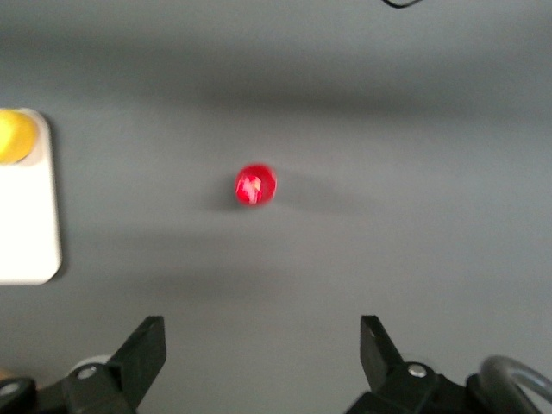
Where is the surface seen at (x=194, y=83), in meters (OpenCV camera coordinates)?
(-0.122, -0.178, 0.474)

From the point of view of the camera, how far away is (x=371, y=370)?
0.390 ft

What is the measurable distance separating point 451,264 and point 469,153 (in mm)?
173

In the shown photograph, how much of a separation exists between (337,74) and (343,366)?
17.86 inches

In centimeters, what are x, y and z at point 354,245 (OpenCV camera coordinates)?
(11.4, 5.8, 51.0)

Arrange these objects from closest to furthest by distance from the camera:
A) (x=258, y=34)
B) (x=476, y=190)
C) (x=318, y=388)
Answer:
(x=258, y=34) < (x=476, y=190) < (x=318, y=388)

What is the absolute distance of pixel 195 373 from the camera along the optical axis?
21.07 inches

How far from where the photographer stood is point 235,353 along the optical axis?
0.532 meters

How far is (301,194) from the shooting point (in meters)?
0.498

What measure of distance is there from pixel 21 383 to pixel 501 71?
605 mm

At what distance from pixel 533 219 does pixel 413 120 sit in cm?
24.6

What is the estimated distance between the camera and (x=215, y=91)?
0.476 meters

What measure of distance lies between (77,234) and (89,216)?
1.37 inches

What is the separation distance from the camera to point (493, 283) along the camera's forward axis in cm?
52.2

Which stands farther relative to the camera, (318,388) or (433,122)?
(318,388)

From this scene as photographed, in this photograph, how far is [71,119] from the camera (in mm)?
479

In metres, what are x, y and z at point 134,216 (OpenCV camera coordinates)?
(-0.220, 0.014, 0.499)

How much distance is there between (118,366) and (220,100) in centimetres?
42.6

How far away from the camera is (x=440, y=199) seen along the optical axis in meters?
0.502

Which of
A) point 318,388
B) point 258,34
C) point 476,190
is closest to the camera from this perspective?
point 258,34

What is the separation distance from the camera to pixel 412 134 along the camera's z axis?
1.603 ft

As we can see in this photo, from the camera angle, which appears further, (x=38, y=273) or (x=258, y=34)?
(x=38, y=273)
